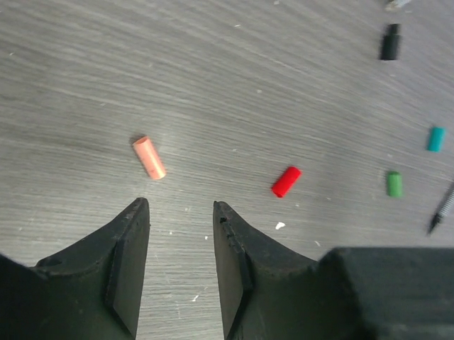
How far do I shift left or right to line up with the red cap at <284, 183>?
9.3 centimeters right

How far do I shift left or right to line up with the salmon pink pen cap at <144, 148>?
2.6 centimeters left

How far does the arm still need to advance before the fingertips are even with the red cap at <284, 183>?
Around 8.9 centimeters

Along the approach direction, how far is the salmon pink pen cap at <144, 148> past the fingertips?
Around 6.7 centimeters

